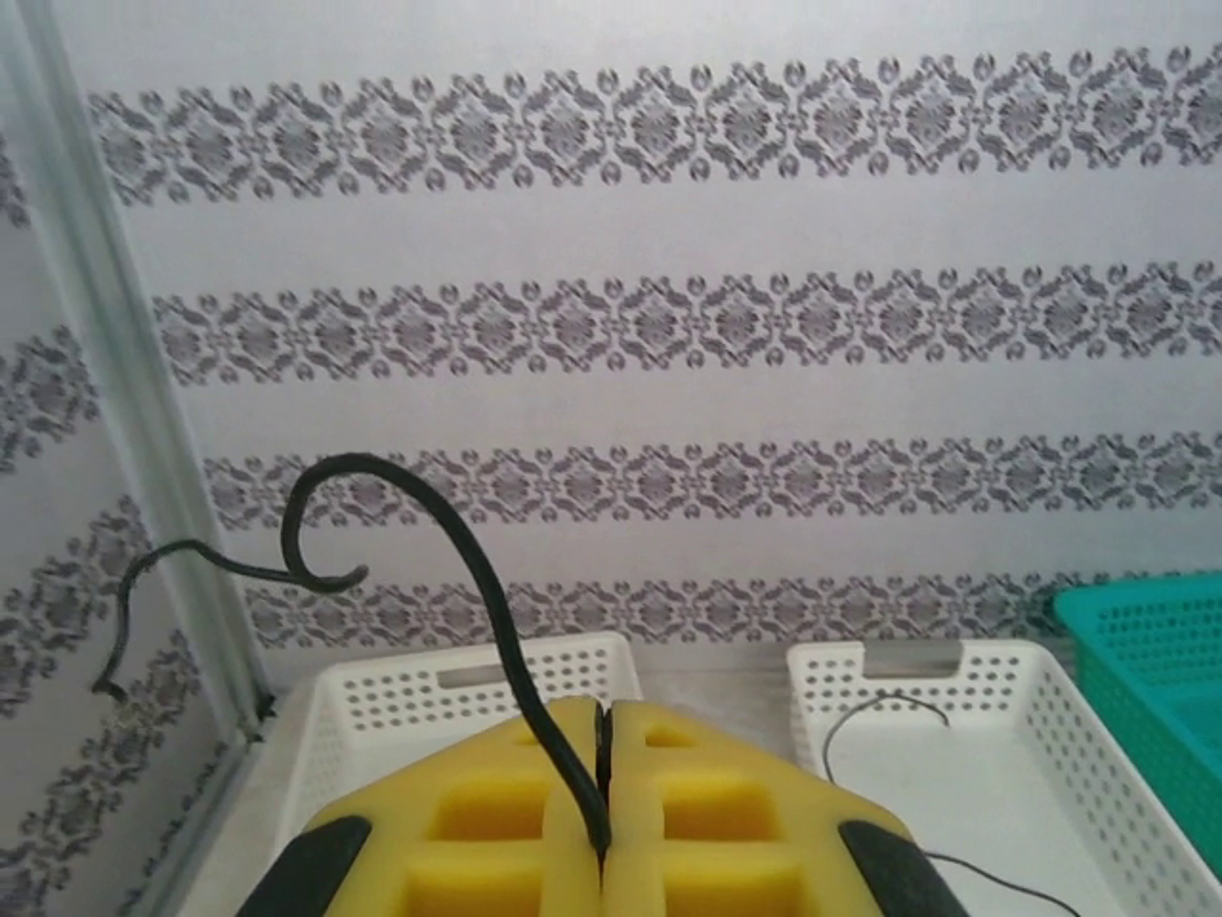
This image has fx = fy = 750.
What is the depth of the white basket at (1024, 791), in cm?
57.3
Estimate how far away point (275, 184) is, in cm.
51.1
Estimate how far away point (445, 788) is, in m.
0.071
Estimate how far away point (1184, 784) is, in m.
0.498
